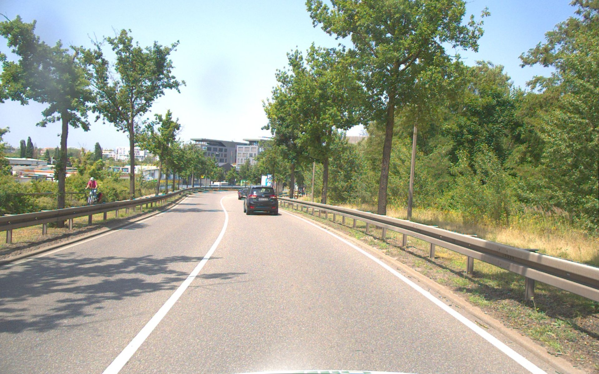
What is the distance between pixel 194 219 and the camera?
2334cm

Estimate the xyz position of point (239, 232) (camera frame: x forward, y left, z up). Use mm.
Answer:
(16690, 2161, -1550)

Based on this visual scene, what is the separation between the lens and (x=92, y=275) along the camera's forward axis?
8.71 metres

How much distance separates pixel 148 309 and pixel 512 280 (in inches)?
217

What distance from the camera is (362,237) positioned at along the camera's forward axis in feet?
47.8

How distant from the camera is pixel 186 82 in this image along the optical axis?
29.7 meters

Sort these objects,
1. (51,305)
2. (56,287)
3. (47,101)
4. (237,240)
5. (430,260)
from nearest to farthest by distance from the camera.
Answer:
(51,305), (56,287), (430,260), (237,240), (47,101)

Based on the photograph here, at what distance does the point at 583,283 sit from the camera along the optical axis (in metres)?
5.03

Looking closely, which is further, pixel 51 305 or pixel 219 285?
pixel 219 285

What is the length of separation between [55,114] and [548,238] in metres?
15.3

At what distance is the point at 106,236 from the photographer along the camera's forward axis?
15170 mm

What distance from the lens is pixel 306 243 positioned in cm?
1369

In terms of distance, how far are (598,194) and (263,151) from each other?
122 ft

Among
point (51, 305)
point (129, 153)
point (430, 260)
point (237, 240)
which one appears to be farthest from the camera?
point (129, 153)

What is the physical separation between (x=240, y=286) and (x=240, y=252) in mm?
4072

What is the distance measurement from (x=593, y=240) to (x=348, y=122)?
1673cm

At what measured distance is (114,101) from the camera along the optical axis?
1064 inches

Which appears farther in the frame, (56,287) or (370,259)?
(370,259)

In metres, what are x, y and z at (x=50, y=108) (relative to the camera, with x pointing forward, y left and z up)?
(16.03, 8.08, 2.29)

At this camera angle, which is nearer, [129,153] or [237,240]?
[237,240]

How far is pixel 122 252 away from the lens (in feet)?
38.0

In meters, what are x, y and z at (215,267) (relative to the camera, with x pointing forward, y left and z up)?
(9.50, 1.67, -1.50)

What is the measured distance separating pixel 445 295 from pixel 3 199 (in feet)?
58.2
